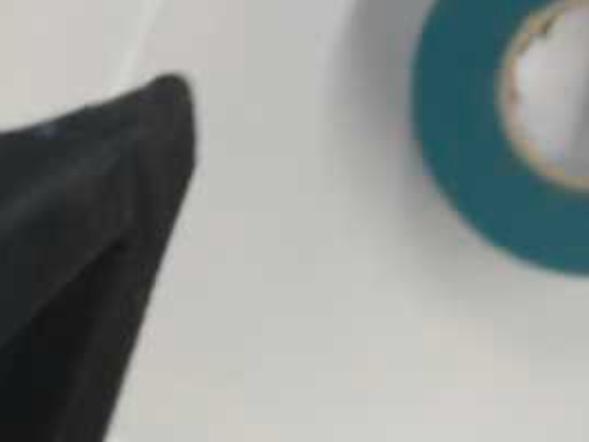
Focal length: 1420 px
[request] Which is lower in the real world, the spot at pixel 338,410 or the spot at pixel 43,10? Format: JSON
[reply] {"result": "spot at pixel 338,410"}
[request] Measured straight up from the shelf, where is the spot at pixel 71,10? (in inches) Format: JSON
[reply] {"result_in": 0.6}
